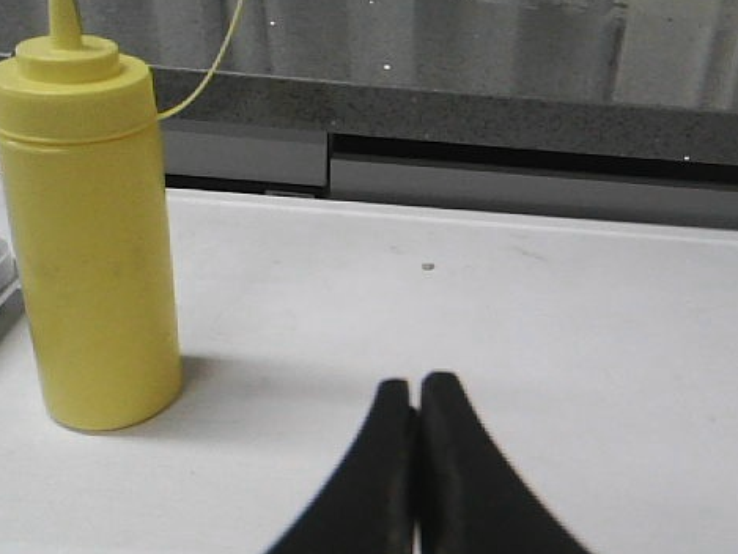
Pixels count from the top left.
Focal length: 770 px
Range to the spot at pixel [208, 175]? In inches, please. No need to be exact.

25 in from the camera.

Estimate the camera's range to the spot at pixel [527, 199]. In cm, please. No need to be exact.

Around 60 cm.

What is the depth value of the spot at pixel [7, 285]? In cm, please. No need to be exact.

Approximately 43 cm.

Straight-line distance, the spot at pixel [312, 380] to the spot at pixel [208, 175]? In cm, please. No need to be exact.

That's roughly 27 cm.

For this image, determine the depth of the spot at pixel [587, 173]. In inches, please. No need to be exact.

Around 23 in.

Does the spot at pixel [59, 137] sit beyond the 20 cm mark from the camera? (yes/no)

yes

